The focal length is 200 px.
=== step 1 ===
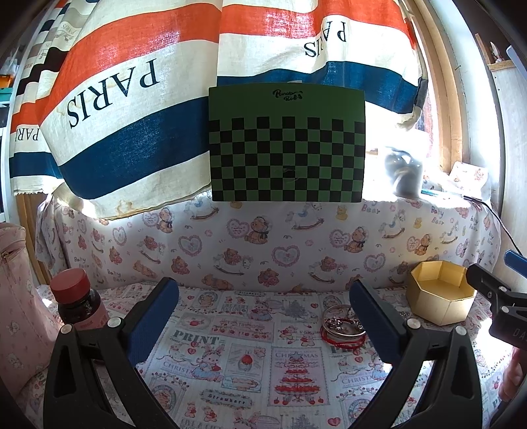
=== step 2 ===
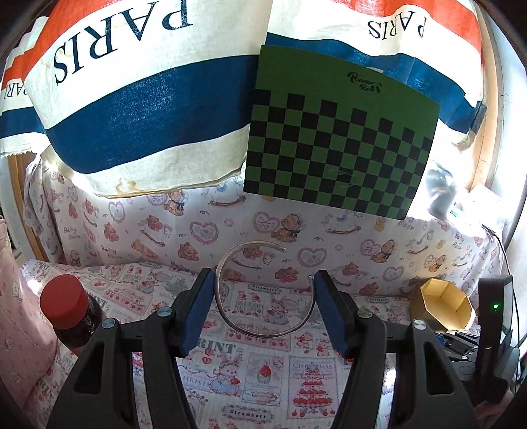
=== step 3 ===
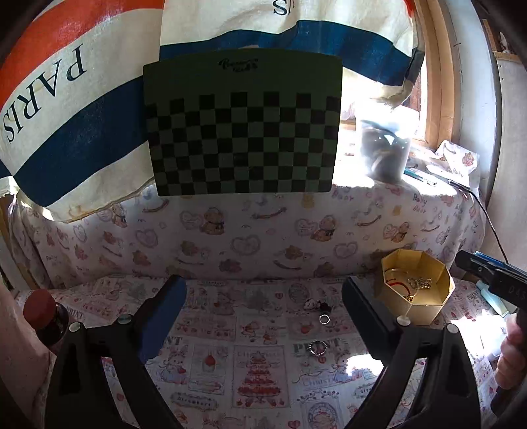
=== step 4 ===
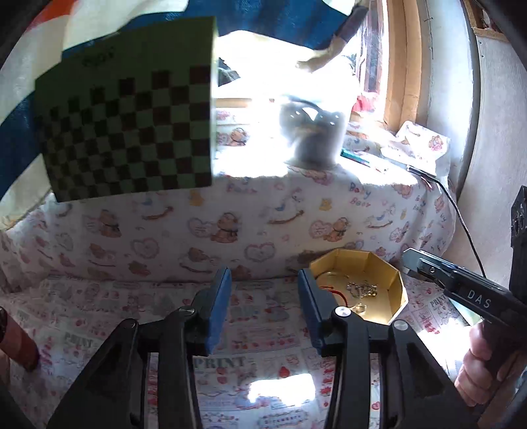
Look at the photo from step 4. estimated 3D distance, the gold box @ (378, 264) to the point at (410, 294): 99 millimetres.
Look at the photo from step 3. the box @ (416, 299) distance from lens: 212 millimetres.
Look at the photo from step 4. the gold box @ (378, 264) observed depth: 230 millimetres.
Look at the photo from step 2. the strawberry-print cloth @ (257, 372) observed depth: 154 millimetres.
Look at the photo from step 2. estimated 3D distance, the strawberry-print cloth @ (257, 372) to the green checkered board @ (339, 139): 222 millimetres.
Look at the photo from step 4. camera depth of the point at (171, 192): 167 millimetres.
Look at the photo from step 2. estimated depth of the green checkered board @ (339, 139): 145 millimetres.
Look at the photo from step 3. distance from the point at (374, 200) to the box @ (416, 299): 161 millimetres.
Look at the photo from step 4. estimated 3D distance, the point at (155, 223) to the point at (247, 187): 98 millimetres.
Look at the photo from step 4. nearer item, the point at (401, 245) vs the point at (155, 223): The point at (155, 223).
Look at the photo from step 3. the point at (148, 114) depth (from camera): 139 millimetres.
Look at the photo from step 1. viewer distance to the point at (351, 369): 145 millimetres.
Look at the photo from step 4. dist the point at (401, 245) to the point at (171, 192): 338 millimetres.
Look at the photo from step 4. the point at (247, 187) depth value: 180 millimetres.
